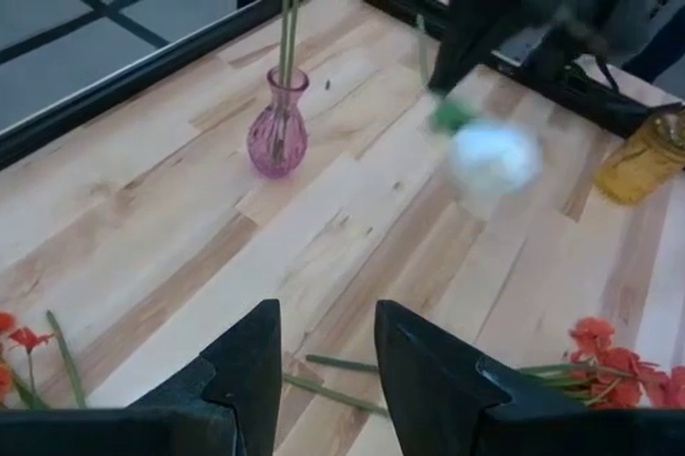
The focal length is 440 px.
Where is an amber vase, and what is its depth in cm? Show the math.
Position in the image: (654, 148)
Edges: (642, 125), (678, 172)
Apparent size = sqrt((678 - 642)**2 + (172 - 125)**2) = 59 px
Real size ~ 6.5 cm
Distance from the camera = focal length * real size / apparent size = 440 * 6.5 / 59 = 48.5 cm
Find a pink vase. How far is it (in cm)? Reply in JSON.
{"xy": [276, 128], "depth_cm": 41.2}
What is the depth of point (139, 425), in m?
0.04
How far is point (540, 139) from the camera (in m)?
0.58
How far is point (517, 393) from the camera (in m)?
0.06
